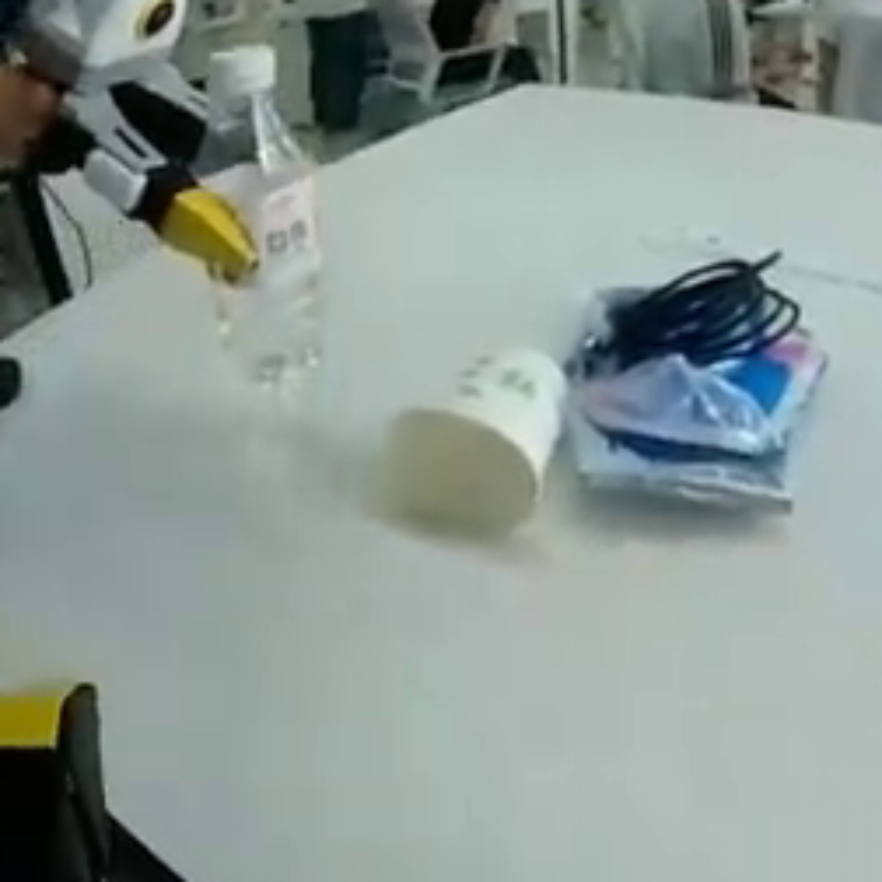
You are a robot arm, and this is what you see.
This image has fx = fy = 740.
> Is the bottle at (271, 316)'s center x pixel coordinate greater than the paper cup's?
No.
> Suppose the bottle at (271, 316) and the paper cup swapped spots. In the image, which side of the paper cup would the bottle at (271, 316) then be on: right or left?
Right.
> Trimming the image from the top edge downward, which of the paper cup or the bottle at (271, 316) stays visible longer?
The paper cup.
> Which has less clearance from the photo's top edge, the bottle at (271, 316) or the paper cup?
The bottle.
